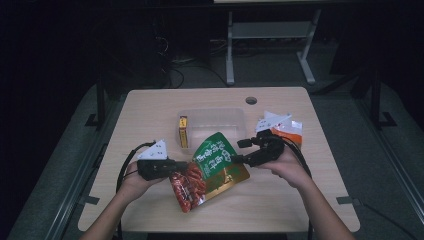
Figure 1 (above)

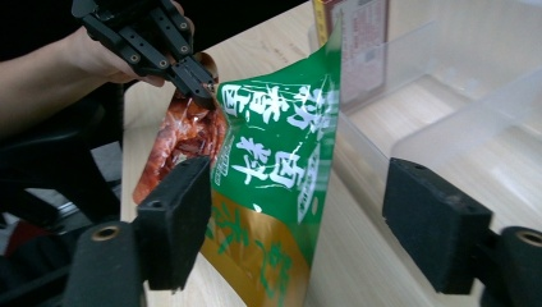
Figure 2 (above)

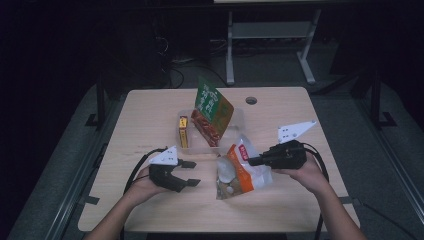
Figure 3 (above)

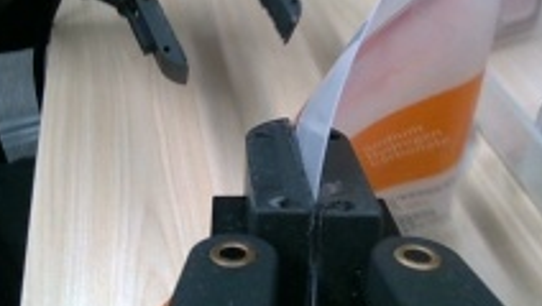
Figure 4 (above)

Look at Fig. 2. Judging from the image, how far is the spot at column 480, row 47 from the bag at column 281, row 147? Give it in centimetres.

21.8 cm.

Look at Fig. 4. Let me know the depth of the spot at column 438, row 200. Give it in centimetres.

19.5 cm.

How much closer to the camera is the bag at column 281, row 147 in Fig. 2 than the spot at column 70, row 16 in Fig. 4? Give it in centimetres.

29.4 cm.

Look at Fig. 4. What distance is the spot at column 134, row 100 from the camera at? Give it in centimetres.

36.8 cm.

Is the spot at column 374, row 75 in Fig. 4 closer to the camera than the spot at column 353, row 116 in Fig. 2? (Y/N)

Y.

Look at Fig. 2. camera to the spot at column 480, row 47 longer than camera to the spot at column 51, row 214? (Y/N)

N.

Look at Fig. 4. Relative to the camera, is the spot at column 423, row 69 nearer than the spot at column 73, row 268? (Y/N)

Y.

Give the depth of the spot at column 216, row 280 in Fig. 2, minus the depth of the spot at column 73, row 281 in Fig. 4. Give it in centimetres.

-5.1 cm.

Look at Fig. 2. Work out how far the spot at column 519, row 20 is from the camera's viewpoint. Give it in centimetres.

20.8 cm.

